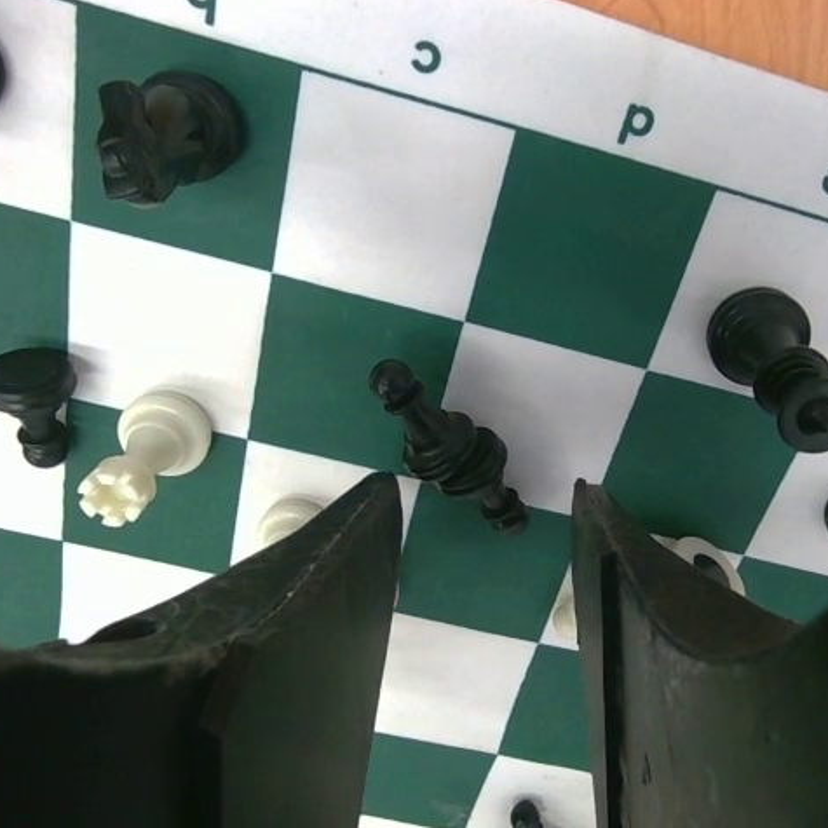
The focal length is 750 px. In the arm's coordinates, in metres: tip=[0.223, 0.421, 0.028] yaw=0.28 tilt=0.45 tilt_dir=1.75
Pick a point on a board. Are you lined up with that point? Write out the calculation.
Board: pixel (522, 178)
Spot straight below the gripper: (482, 496)
Gap right in the image ≈ 0.009 m
Gap up in the image ≈ 0.060 m
Image right, in the arm's axes = (cos(yaw), sin(yaw)) = (cos(0.28), sin(0.28)) = (0.961, 0.276)
Image up, in the arm's axes = (-sin(yaw), cos(yaw)) = (-0.276, 0.961)
Move = gap right · image right + gap up · image up = 0.009 · (0.961, 0.276) + 0.060 · (-0.276, 0.961) = (-0.008, 0.060) m
New position = tip + move = (0.223, 0.421) + (-0.008, 0.060) = (0.215, 0.481) m
Length of the move = √((-0.008)² + 0.060²) = 0.061 m
Lined up (within 0.02 m)? 0.061 ≥ 0.02, so no
